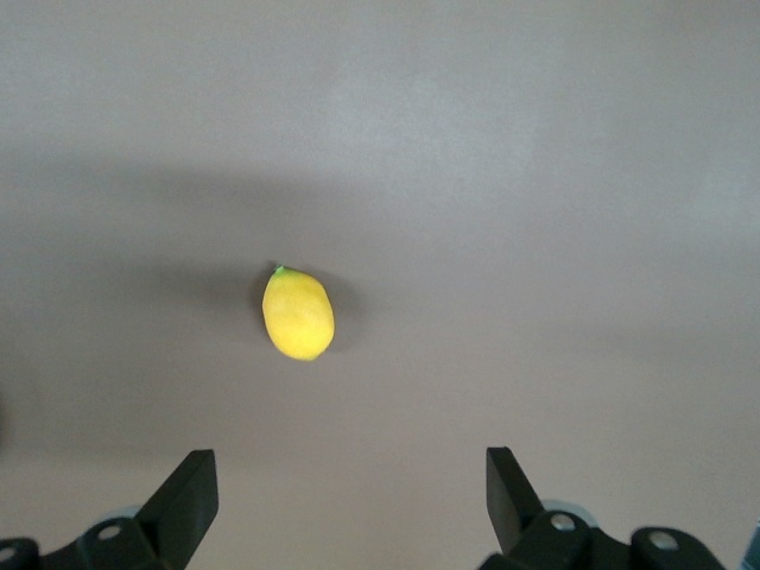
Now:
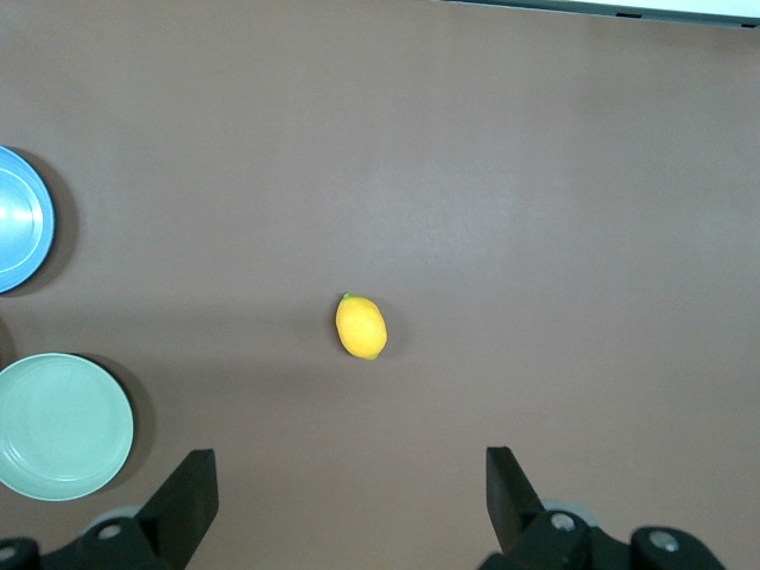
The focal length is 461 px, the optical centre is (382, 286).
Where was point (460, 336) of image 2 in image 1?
[434, 331]
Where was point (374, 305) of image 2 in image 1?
[319, 286]
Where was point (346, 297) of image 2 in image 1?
[278, 272]
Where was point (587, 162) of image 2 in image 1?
[646, 105]
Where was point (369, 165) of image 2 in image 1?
[329, 71]
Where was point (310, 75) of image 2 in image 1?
out of view
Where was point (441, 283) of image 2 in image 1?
[417, 259]
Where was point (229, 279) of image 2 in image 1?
[107, 227]
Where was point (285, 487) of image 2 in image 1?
hidden
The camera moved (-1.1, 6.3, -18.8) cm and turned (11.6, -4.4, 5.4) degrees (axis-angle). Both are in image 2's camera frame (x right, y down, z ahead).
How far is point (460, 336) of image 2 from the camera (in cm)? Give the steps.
Match in image 1: (434, 331)
Lens distortion: small
Without the rotation = (434, 331) rotated by (-11.6, 4.4, -5.4) degrees = (482, 422)
Disparity in y = 422 - 336 = 86 px
Pixels from centre = 422 - 286 = 136 px
Depth = (focal length × move down - pixels from centre × move ahead) / disparity = (461 × 6.3 - 136 × (-18.8)) / 86 = (2904.3 - (-2556.8)) / 86 = 5461.1 / 86 = 63.5 cm
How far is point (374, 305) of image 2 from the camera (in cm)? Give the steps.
Match in image 1: (319, 286)
Lens distortion: small
Without the rotation = (319, 286) rotated by (-11.6, 4.4, -5.4) degrees = (359, 385)
Disparity in y = 385 - 305 = 80 px
Pixels from centre = 385 - 286 = 99 px
Depth = (focal length × move down - pixels from centre × move ahead) / disparity = (461 × 6.3 - 99 × (-18.8)) / 80 = (2904.3 - (-1861.2)) / 80 = 4765.5 / 80 = 59.6 cm
